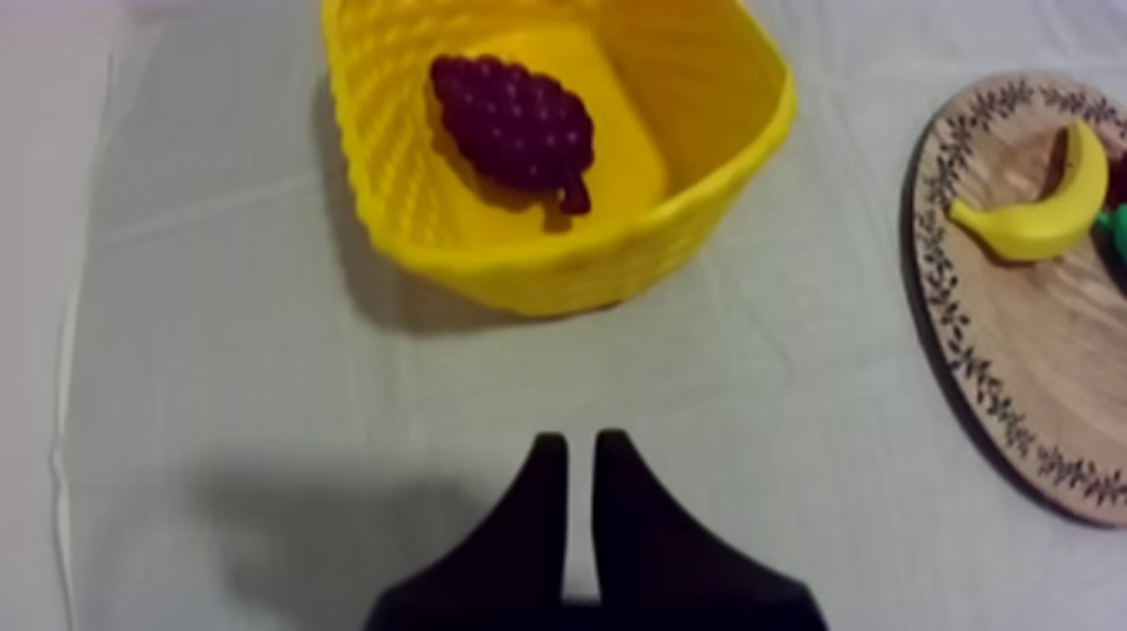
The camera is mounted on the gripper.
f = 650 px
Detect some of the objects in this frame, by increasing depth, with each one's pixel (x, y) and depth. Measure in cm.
yellow toy banana: [1045, 229]; 30.2 cm
round wooden board: [1035, 354]; 31.1 cm
dark red toy fruit: [519, 128]; 33.9 cm
yellow basket: [686, 99]; 34.3 cm

